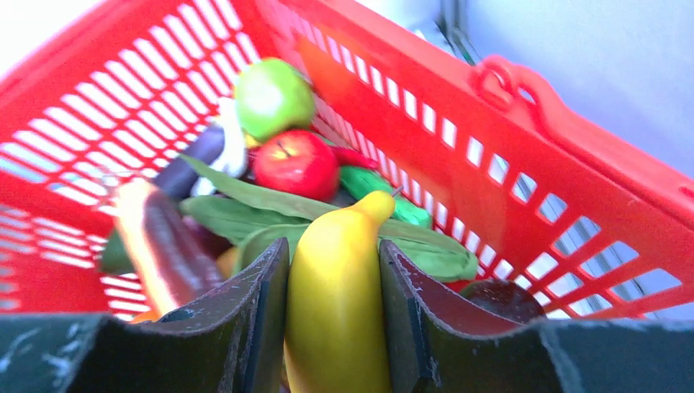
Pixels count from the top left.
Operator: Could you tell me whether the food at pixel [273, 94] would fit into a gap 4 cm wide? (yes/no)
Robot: no
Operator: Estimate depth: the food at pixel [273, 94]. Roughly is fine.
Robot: 32 cm
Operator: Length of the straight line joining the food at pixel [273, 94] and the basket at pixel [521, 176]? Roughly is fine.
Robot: 23 cm
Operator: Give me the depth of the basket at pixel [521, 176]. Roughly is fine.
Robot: 17 cm
